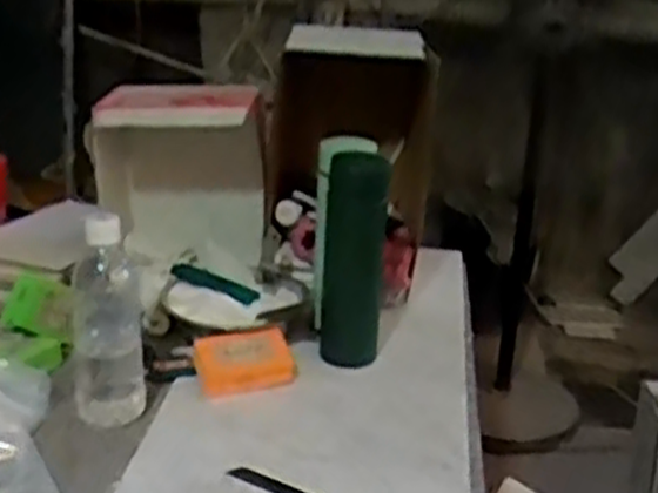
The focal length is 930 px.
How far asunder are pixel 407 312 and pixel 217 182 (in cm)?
30.4

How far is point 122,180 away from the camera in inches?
50.35

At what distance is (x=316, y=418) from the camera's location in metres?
0.97

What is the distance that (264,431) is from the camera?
3.024 feet

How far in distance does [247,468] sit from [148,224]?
20.16 inches

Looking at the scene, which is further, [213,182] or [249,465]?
[213,182]

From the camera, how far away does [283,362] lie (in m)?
1.05

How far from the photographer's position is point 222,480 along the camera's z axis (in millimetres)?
853

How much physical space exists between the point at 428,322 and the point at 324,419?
0.30 meters

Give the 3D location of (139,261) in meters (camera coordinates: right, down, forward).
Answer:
(-0.263, 0.020, 1.302)

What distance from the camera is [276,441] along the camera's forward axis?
2.987ft

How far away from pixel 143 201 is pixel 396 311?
37.7 cm

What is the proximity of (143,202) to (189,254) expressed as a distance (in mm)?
107

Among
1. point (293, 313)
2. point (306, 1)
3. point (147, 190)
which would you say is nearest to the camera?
point (293, 313)

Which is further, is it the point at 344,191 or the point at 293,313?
the point at 293,313

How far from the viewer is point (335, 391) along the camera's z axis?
103.5 centimetres

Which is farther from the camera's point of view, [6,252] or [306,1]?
[306,1]

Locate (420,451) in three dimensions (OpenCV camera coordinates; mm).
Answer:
(89, 200, 908)

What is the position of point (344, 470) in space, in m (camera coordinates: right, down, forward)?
(0.015, 0.210, 0.874)

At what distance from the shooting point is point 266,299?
115.1 cm

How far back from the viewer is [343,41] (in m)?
2.25

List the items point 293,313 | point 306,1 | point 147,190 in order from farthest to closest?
point 306,1, point 147,190, point 293,313

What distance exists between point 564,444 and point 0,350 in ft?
6.20
